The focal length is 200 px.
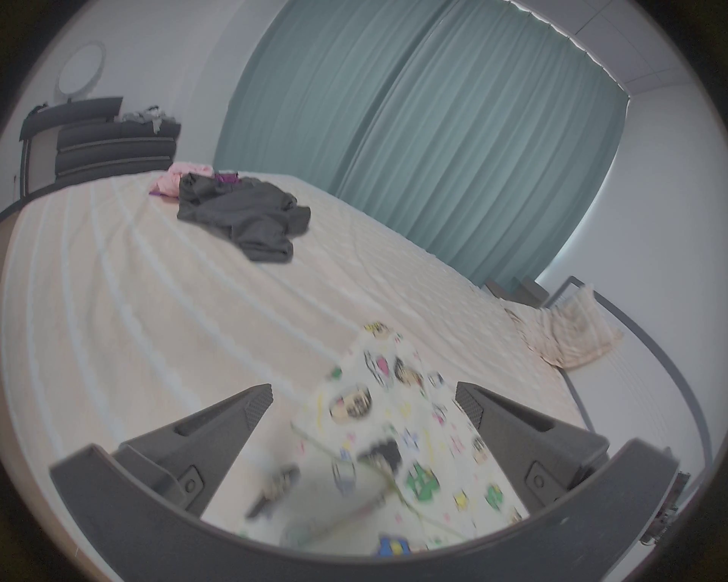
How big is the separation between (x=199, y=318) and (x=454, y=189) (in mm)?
1484

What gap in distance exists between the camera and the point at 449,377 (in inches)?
12.49

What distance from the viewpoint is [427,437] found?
0.206 m

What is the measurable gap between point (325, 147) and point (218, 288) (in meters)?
1.518

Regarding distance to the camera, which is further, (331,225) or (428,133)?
(428,133)

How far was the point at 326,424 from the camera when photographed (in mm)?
177

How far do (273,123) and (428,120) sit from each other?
4.261 ft

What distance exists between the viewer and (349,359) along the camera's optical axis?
10.32 inches

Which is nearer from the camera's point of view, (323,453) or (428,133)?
(323,453)

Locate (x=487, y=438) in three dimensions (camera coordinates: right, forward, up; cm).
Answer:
(5.1, 6.0, -6.1)

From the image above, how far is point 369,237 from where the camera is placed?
2.522ft

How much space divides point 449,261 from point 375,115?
1.195 metres

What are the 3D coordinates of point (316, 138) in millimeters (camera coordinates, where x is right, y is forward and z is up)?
(-369, 1283, 1199)

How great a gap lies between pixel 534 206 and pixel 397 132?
1.114 metres

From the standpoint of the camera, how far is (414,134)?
3.600 feet

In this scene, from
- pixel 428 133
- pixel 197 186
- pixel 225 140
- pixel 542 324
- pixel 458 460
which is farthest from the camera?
pixel 225 140

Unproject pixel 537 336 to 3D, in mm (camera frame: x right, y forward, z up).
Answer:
(848, 741, -221)

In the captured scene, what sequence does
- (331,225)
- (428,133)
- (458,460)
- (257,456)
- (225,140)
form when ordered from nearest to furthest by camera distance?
(257,456)
(458,460)
(331,225)
(428,133)
(225,140)

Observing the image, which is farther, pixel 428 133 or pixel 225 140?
pixel 225 140

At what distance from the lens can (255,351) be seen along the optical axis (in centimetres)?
20.9

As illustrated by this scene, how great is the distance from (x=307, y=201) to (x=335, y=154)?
789 mm

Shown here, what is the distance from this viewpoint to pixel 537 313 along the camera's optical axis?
89.9cm

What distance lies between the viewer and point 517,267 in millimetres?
1323
